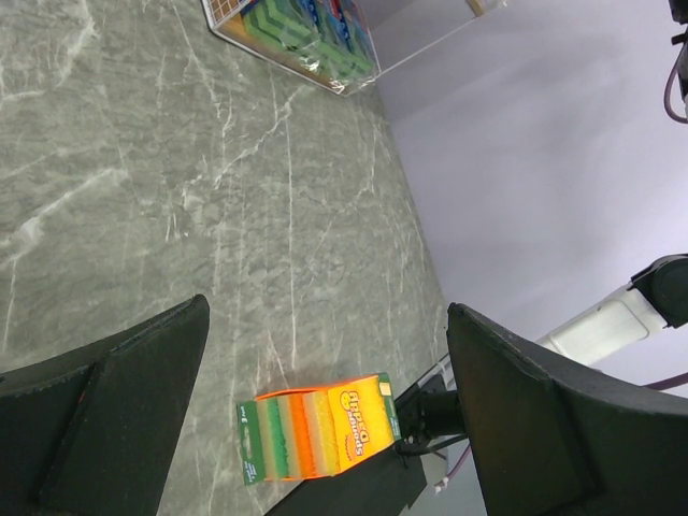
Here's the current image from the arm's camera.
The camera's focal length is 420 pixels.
how far from the orange sponge pack @ (299, 434) are the gripper tips right now
I need it in cm.
25.3
